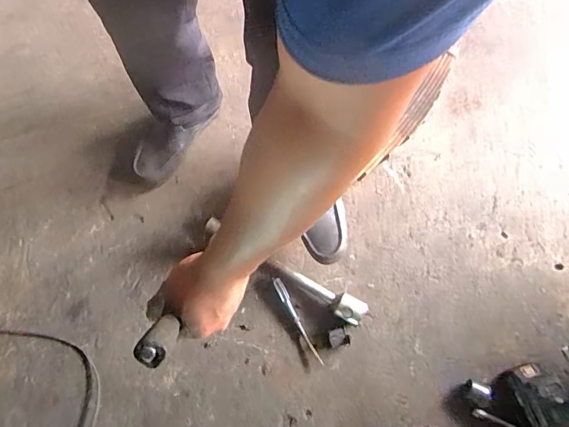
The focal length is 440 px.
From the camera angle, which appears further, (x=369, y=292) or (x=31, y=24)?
(x=31, y=24)

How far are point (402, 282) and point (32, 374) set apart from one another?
841 mm

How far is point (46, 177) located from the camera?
1070 millimetres

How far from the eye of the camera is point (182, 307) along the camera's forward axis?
493mm

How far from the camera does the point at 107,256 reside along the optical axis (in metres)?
1.019

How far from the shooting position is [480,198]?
3.619 feet

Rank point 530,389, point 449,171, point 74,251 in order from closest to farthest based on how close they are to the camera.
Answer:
point 530,389 < point 74,251 < point 449,171

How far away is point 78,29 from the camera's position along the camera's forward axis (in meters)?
1.207

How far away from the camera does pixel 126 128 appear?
1.108 metres

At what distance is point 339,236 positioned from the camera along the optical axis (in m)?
0.925

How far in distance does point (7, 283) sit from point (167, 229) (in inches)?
14.98

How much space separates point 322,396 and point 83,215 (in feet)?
2.264

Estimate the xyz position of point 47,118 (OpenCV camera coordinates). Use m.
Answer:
(-0.623, -0.249, 1.123)

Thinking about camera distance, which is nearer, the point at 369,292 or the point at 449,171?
the point at 369,292

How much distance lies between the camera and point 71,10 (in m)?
1.225

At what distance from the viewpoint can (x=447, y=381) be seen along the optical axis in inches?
38.27

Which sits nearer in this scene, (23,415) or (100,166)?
(23,415)

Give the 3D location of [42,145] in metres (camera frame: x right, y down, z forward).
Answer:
(-0.623, -0.175, 1.100)

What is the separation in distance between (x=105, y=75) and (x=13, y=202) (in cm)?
40.7

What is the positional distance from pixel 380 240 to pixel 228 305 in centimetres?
63.0

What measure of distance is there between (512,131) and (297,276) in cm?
70.5

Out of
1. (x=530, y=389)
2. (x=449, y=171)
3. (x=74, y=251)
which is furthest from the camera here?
(x=449, y=171)

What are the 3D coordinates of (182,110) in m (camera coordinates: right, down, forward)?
(-0.225, -0.228, 0.953)
